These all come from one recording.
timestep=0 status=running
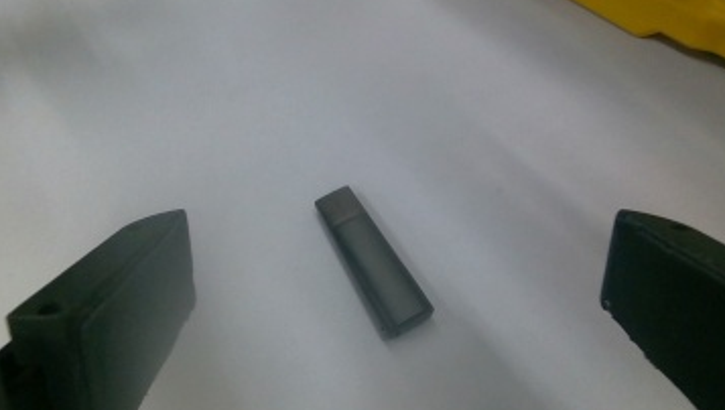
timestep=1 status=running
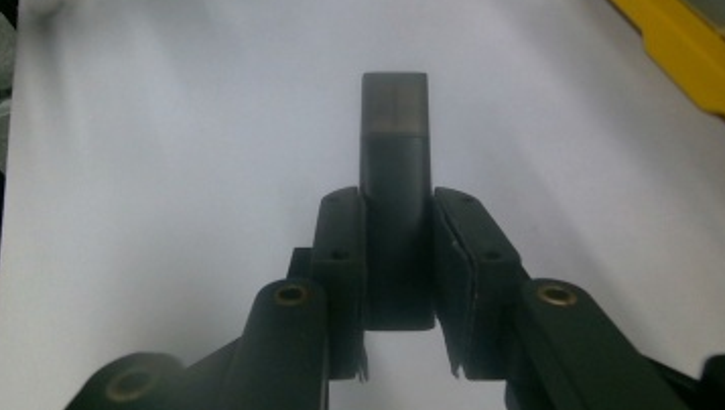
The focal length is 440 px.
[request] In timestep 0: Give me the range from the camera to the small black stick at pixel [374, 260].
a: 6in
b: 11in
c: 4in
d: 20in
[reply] a
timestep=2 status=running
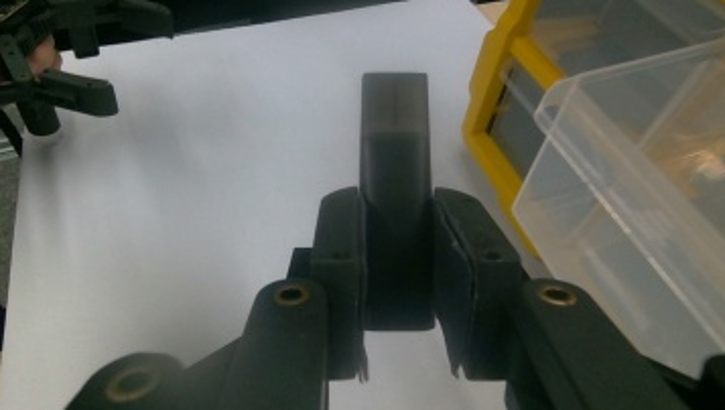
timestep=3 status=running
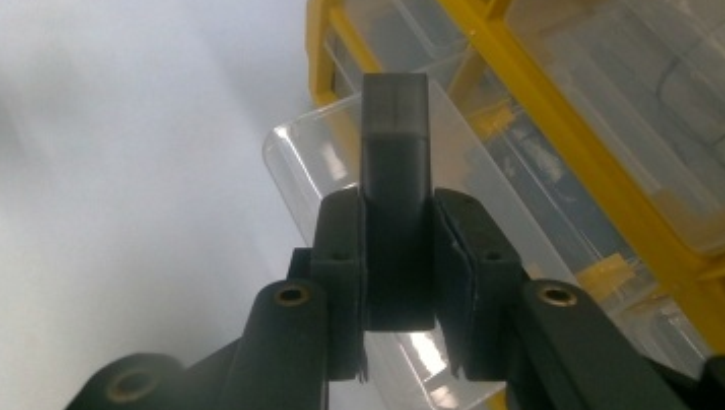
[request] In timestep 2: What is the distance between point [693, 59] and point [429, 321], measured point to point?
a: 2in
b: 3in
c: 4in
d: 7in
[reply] d
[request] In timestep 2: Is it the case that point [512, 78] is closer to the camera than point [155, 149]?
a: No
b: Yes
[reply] b
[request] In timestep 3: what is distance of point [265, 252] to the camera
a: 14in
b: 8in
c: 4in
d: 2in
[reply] a
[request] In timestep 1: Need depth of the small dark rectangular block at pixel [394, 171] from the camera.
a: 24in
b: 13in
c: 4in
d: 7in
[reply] c
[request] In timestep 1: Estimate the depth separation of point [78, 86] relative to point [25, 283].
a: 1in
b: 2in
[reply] b
